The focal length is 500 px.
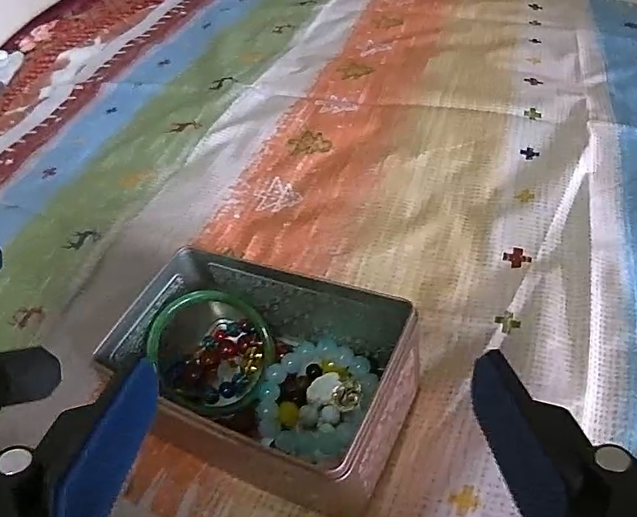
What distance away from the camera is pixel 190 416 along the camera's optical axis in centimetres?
19.4

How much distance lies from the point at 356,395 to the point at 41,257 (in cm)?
28.9

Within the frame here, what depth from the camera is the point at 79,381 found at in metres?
0.29

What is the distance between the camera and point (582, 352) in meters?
0.25

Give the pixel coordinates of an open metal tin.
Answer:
[371, 462]

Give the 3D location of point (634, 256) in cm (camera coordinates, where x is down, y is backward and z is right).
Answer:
(0.1, -29.0, 21.7)

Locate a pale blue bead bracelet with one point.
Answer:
(279,419)

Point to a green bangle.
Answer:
(171, 315)

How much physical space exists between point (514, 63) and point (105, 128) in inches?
17.84

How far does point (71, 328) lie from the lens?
12.48 inches

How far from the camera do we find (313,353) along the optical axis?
27.4 cm

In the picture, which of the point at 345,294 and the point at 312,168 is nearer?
the point at 345,294

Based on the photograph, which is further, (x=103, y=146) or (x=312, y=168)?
(x=103, y=146)

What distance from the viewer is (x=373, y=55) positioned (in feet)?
1.71

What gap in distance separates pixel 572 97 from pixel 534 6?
24.9 centimetres

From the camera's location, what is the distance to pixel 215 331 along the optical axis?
0.983 ft

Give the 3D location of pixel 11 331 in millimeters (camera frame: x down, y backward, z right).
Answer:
(58, -323, -234)

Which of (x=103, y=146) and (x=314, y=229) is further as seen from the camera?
(x=103, y=146)

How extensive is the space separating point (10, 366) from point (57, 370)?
0.02m

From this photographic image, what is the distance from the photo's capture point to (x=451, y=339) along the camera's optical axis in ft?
0.91
